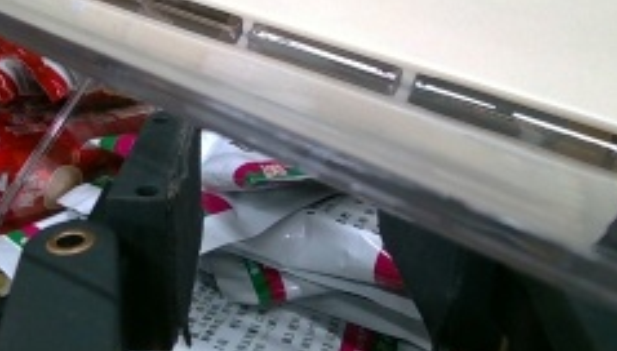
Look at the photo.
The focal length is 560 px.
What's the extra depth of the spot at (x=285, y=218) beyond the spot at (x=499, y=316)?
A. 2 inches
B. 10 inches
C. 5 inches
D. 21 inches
A. 2 inches
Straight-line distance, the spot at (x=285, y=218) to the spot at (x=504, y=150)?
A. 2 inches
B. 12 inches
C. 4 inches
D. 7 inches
A. 2 inches
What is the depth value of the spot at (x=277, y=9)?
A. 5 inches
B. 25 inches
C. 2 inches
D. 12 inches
A. 5 inches
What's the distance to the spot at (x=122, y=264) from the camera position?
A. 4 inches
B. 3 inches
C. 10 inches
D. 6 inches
B. 3 inches
